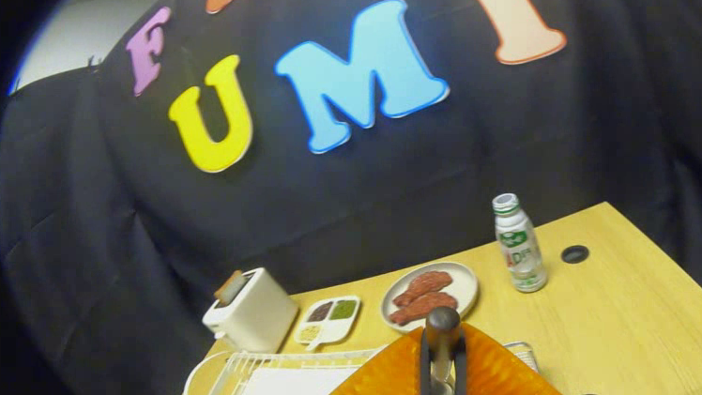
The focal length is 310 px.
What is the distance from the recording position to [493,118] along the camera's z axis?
1.898ft

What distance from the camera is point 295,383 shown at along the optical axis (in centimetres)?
48.3

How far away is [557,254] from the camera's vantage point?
47.9 cm

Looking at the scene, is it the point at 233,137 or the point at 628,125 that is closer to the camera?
the point at 628,125

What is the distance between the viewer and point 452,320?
0.103m

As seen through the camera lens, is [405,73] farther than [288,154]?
No

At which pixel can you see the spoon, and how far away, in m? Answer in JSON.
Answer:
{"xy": [441, 349], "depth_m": 0.107}

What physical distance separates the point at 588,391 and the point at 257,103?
0.896 meters

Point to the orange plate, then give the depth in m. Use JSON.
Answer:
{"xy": [493, 377], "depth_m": 0.082}

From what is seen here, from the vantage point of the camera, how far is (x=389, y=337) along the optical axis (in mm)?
508

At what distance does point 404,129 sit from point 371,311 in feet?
1.501

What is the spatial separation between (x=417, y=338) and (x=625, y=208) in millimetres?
764

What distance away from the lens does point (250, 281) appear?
69.4cm

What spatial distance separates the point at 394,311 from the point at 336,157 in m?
0.408

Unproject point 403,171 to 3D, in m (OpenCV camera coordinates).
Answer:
(0.115, -0.068, 0.680)

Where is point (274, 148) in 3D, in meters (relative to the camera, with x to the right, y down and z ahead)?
(-0.198, -0.138, 0.757)

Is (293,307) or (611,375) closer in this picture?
(611,375)

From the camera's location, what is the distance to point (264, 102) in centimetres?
72.6

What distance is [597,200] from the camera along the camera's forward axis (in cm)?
55.7
